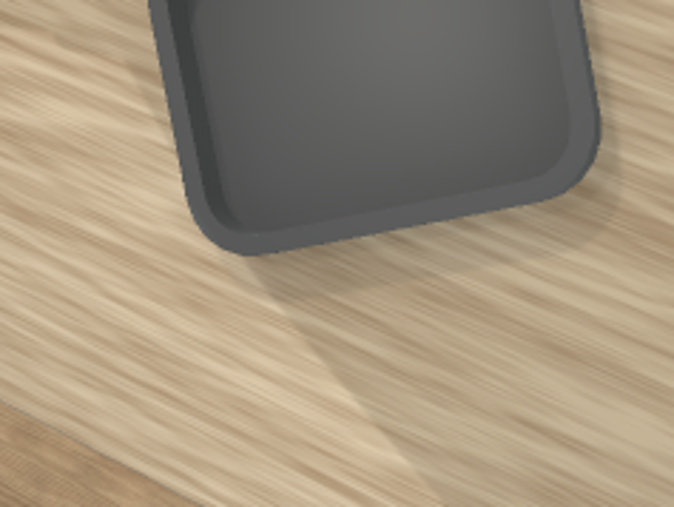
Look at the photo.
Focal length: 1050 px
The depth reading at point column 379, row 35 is 34.0 centimeters.
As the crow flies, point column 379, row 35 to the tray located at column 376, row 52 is 0.5 centimeters.
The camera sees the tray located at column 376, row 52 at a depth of 34.1 centimeters.
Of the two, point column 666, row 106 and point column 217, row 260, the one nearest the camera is point column 666, row 106.
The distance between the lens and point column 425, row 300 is 34.4 centimeters.
